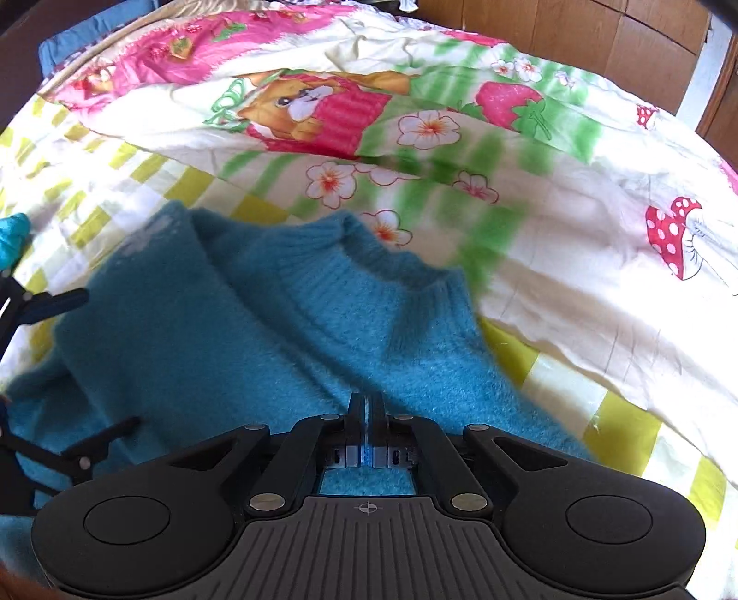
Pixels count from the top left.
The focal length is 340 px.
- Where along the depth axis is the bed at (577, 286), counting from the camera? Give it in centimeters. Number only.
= 22.0
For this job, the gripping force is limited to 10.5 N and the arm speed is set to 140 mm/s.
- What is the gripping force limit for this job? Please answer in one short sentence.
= The gripping force limit is 10.5 N.
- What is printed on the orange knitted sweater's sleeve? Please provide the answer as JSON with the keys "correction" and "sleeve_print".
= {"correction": "The knitted sweater is blue, not orange.", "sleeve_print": "A pale marking is visible near its upper left fold, but it is not clear whether that part is a sleeve."}
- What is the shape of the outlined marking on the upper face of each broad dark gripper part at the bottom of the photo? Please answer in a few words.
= A rounded oval outline.
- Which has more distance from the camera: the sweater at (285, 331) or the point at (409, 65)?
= point at (409, 65)
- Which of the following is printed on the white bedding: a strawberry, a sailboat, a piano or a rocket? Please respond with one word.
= Strawberry
